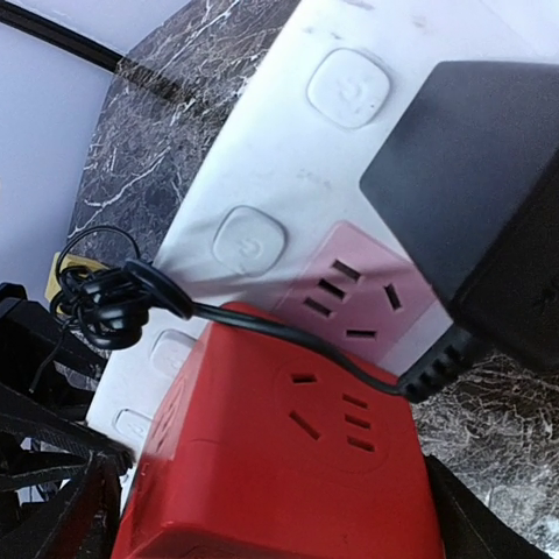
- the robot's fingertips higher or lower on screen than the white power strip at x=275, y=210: lower
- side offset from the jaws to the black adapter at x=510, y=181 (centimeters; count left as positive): -2.7
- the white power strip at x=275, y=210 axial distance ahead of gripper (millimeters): 24
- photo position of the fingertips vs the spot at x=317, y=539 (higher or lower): higher
